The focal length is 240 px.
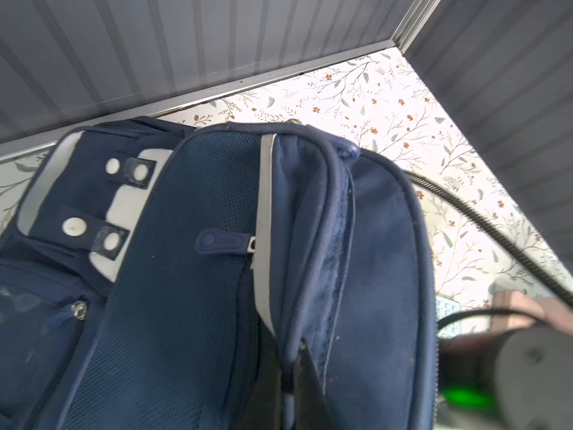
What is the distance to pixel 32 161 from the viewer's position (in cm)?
33.2

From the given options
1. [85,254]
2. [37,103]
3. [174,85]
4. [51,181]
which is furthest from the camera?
[174,85]

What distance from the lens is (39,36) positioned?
0.274 meters

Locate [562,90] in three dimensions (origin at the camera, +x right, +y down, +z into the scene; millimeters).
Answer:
(511, -216, 449)

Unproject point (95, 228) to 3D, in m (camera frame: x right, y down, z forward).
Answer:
(-0.202, 0.013, 0.252)

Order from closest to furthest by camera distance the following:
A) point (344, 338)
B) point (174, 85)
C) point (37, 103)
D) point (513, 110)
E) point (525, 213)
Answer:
point (344, 338), point (37, 103), point (174, 85), point (513, 110), point (525, 213)

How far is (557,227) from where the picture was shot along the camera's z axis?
53.5 centimetres

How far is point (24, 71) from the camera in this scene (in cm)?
29.3

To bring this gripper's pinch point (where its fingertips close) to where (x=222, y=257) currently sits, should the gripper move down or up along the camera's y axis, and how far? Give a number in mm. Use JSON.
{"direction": "up", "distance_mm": 30}

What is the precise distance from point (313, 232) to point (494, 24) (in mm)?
675

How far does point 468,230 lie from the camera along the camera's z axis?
1.544 ft

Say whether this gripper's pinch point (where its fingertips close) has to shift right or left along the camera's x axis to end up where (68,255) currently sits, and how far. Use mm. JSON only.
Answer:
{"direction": "left", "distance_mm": 241}

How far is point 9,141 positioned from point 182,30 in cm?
29.4

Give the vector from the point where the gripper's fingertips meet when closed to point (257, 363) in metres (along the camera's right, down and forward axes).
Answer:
(-0.012, 0.013, 0.016)

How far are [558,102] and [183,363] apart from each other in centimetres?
71.4

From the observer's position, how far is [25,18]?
25.7 cm

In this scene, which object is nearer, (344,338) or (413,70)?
(344,338)

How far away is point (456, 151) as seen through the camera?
53.4 centimetres

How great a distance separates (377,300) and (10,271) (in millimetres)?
388

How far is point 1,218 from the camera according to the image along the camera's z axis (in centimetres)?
29.9

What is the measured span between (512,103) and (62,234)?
803 mm

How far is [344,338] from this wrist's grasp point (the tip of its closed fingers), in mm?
25

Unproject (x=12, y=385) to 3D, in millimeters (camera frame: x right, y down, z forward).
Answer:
(-285, 165, 247)

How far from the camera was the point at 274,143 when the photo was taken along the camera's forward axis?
0.415ft

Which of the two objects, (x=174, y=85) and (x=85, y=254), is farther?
(x=174, y=85)

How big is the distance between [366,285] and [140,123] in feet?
1.315

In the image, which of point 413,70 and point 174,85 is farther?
point 413,70
